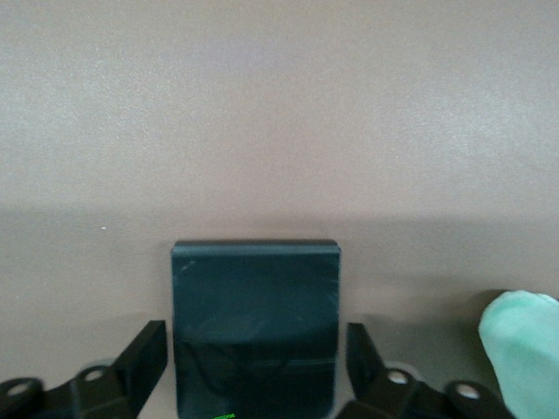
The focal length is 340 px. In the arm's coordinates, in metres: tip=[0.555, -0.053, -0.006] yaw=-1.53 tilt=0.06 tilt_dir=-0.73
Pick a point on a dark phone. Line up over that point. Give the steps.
Dark phone: pixel (256, 298)
Going straight down, the gripper lands at: (259, 333)
Gap right in the image ≈ 0.000 m
Gap up in the image ≈ 0.027 m
Image right, in the arm's axes = (cos(yaw), sin(yaw)) = (cos(-1.53), sin(-1.53)) = (0.041, -0.999)
Image up, in the arm's axes = (-sin(yaw), cos(yaw)) = (0.999, 0.041)
Move = gap right * image right + gap up * image up = 0.000 * (0.041, -0.999) + 0.027 * (0.999, 0.041) = (0.027, 0.001) m
Target = tip + move = (0.555, -0.053) + (0.027, 0.001) = (0.582, -0.052) m
Distance to move = sqrt(0.027^2 + 0.001^2) = 0.027 m
Lined up before the move (within 0.02 m)? 0.027 >= 0.02, so no
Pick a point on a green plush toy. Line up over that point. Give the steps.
Green plush toy: pixel (522, 350)
Going straight down, the gripper lands at: (259, 333)
Gap right in the image ≈ 0.109 m
Gap up in the image ≈ 0.003 m
Image right, in the arm's axes = (cos(yaw), sin(yaw)) = (cos(-1.53), sin(-1.53)) = (0.041, -0.999)
Image up, in the arm's axes = (-sin(yaw), cos(yaw)) = (0.999, 0.041)
Move = gap right * image right + gap up * image up = 0.109 * (0.041, -0.999) + 0.003 * (0.999, 0.041) = (0.007, -0.109) m
Target = tip + move = (0.555, -0.053) + (0.007, -0.109) = (0.562, -0.162) m
Distance to move = sqrt(0.007^2 + (-0.109)^2) = 0.109 m
Lined up before the move (within 0.02 m)? 0.109 >= 0.02, so no
